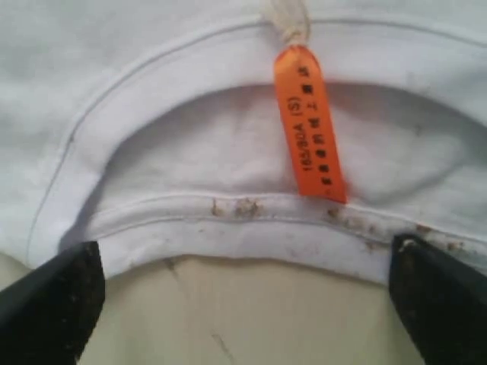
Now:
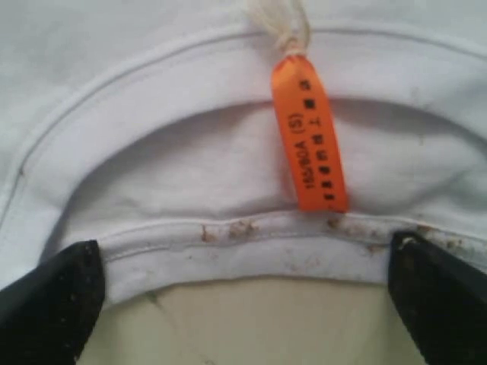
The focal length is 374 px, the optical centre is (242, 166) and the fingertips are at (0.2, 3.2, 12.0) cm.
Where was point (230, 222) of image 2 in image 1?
[238, 198]
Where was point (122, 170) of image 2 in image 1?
[151, 142]
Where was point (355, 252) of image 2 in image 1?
[354, 247]
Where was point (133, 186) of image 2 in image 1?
[159, 157]
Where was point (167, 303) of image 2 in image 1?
[182, 272]
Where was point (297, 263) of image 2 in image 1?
[297, 249]
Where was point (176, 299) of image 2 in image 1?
[189, 269]
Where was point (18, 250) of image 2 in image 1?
[62, 207]
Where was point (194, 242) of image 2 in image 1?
[205, 215]
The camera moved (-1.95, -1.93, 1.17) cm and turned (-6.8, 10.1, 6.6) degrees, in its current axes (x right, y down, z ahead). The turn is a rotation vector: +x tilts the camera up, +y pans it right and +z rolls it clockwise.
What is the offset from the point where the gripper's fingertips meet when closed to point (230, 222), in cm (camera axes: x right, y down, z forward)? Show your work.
Same point in image 1: (238, 198)
Lens distortion: small
With the camera's turn undone = (238, 198) rotated by (6.8, -10.1, -6.6) degrees = (173, 158)
Disparity in y = 158 - 222 = -64 px
Pixels from centre = 158 - 166 = -8 px
Depth = (focal length × move down - pixels from centre × move ahead) / disparity = (374 × (-1.93) - (-8) × 1.17) / (-64) = (-721.82 - (-9.36)) / (-64) = -712.46 / (-64) = 11.1 cm
Right of the camera = (x - centre x) × depth / focal length = (230 - 242) × 11.1 / 374 = -0.4 cm
Down from the camera = (y - centre y) × depth / focal length = (222 - 166) × 11.1 / 374 = 1.7 cm
Offset = (right, down, depth) - fingertips = (-0.4, 1.7, 11.1) - (0.2, 3.2, 12.0) = (-0.6, -1.5, -0.9) cm
Between the fingers? maybe
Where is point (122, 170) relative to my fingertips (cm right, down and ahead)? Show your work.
Same point in image 1: (151, 142)
Lens distortion: small
With the camera's turn undone = (151, 142) rotated by (6.8, -10.1, -6.6) degrees = (70, 109)
Disparity in y = 109 - 170 = -61 px
Pixels from centre = 109 - 166 = -57 px
Depth = (focal length × move down - pixels from centre × move ahead) / disparity = (374 × (-1.93) - (-57) × 1.17) / (-61) = (-721.82 - (-66.69)) / (-61) = -655.13 / (-61) = 10.7 cm
Right of the camera = (x - centre x) × depth / focal length = (122 - 242) × 10.7 / 374 = -3.4 cm
Down from the camera = (y - centre y) × depth / focal length = (170 - 166) × 10.7 / 374 = 0.1 cm
Offset = (right, down, depth) - fingertips = (-3.4, 0.1, 10.7) - (0.2, 3.2, 12.0) = (-3.6, -3.1, -1.3) cm
Between the fingers? no
